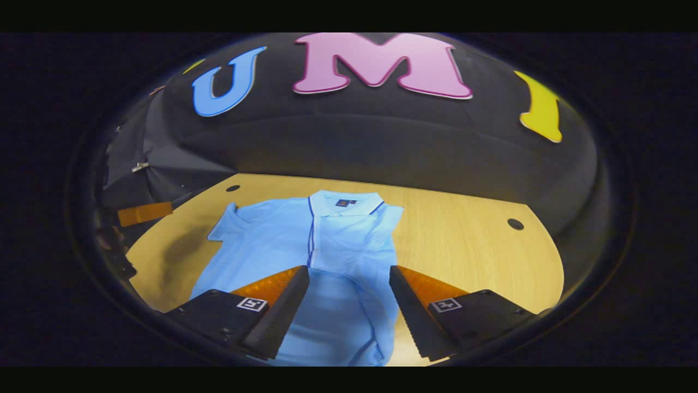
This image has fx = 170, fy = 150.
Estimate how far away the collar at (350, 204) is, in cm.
40.3
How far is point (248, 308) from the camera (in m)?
0.061
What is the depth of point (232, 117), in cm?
38.0
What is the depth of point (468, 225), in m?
0.333
